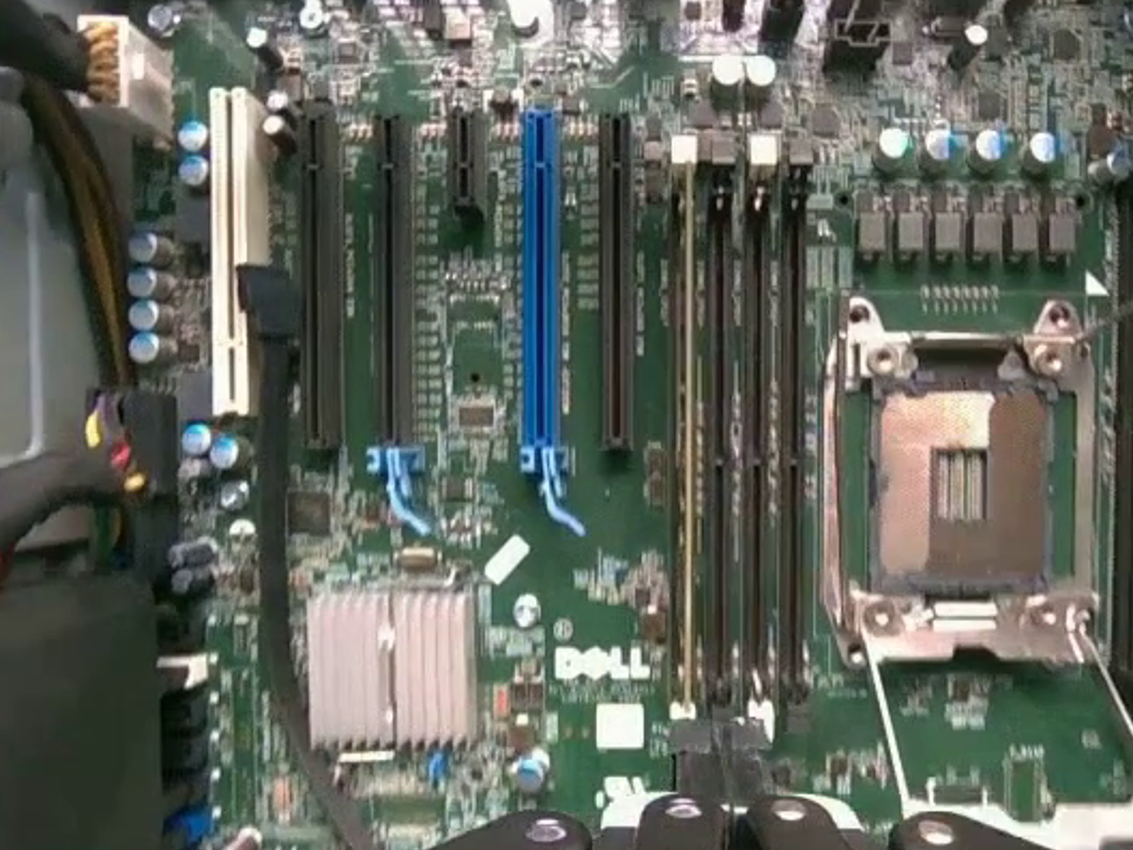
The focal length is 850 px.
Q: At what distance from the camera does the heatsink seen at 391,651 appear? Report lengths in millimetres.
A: 232mm
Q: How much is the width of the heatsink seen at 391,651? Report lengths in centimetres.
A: 4.5cm
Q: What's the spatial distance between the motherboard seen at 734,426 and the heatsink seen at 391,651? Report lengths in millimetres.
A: 113mm
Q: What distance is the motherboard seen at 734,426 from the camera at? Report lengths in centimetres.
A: 23.6cm
